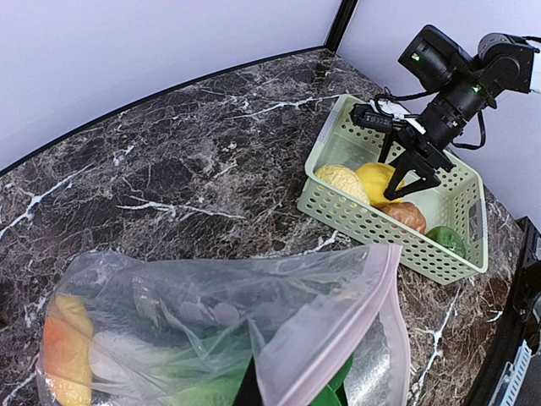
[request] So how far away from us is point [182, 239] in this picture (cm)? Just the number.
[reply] 34.4
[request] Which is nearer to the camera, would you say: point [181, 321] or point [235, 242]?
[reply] point [181, 321]
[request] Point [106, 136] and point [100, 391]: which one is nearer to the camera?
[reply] point [100, 391]
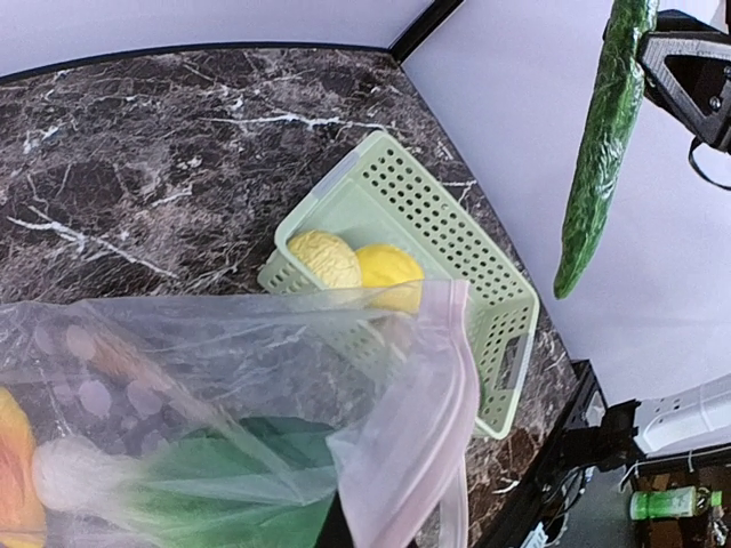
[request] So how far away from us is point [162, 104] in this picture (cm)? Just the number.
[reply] 36.4
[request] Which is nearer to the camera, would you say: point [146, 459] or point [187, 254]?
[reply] point [146, 459]
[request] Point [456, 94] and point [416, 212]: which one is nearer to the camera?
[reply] point [416, 212]
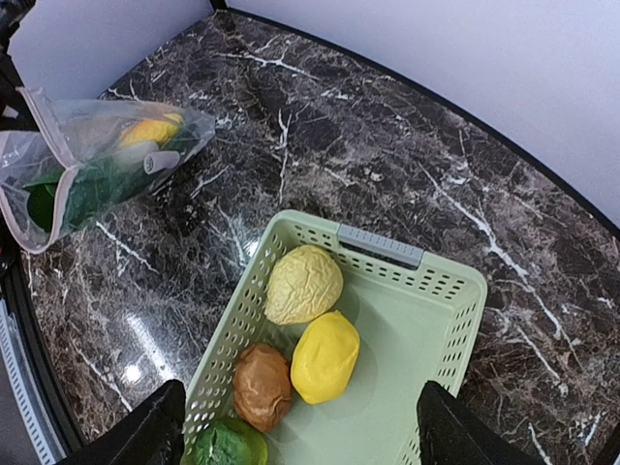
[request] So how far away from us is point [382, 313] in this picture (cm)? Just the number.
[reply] 33.8
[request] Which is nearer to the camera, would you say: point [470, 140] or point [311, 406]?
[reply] point [311, 406]
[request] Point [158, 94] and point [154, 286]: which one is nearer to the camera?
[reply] point [154, 286]
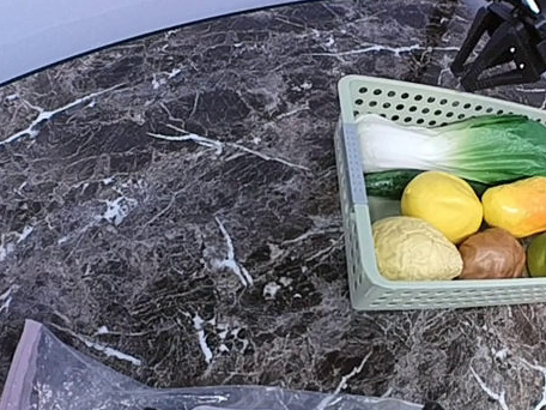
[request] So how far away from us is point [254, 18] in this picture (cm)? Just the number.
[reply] 54.3
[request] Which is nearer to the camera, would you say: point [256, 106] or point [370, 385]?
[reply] point [370, 385]
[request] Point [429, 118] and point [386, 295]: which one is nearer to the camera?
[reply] point [386, 295]
